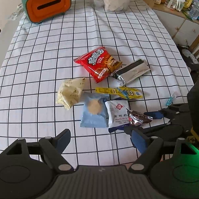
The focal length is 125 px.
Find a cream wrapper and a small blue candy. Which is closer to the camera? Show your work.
Cream wrapper: at (70, 93), depth ≈ 26.2 cm
Small blue candy: at (170, 100), depth ≈ 32.2 cm
Compare the depths: 26.2 < 32.2
Closer to the camera: cream wrapper
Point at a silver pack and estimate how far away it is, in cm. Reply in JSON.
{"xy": [131, 72], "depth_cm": 32.6}
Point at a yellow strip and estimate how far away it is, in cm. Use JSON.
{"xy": [119, 92], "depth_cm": 30.2}
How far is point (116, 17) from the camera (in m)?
0.448
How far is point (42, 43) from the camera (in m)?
0.360
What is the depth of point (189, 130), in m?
0.141
